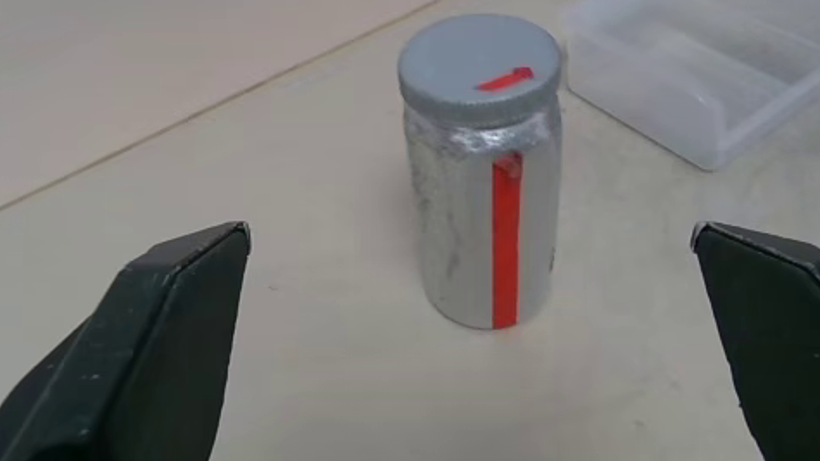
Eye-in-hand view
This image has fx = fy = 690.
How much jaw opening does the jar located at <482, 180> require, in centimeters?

4 centimeters.

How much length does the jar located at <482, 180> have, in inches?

4 inches.

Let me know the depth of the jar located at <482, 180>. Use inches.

8 inches.

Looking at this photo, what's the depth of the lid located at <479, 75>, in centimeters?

19 centimeters.

